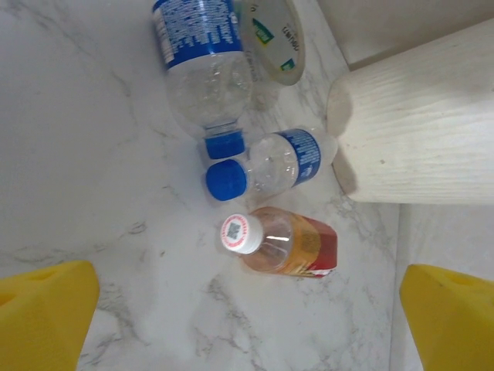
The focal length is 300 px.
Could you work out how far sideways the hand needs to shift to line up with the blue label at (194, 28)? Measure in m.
0.036 m to the left.
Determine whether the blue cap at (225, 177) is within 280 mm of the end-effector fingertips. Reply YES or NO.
YES.
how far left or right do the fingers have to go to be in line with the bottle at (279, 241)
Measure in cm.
2.3 cm to the right.
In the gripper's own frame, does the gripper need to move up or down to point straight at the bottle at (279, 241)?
Down.
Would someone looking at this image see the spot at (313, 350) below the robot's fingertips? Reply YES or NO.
YES.
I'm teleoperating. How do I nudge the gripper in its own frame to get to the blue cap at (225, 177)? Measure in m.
0.018 m to the left, 0.035 m down and 0.132 m forward.
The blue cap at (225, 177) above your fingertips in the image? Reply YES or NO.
YES.
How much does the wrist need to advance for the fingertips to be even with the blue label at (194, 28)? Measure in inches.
5.8 in.
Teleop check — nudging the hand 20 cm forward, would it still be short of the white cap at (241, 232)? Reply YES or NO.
NO.
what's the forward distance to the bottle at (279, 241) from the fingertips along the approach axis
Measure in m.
0.121 m.
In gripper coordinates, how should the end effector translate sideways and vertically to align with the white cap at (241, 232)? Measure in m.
0.007 m to the left and 0.071 m down.
